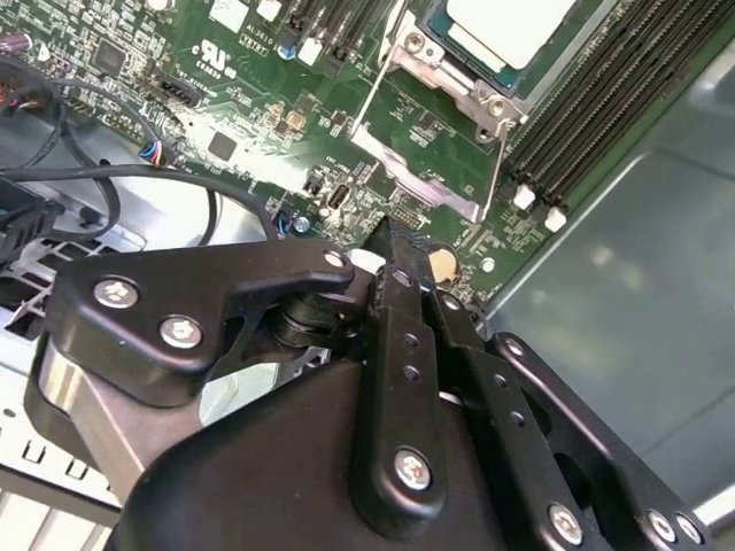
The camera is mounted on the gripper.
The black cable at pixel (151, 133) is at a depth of twenty centimetres.
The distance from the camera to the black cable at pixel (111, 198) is twenty-two centimetres.
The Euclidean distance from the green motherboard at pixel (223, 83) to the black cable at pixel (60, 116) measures eight centimetres.
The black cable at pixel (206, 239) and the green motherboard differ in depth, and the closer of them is the green motherboard.
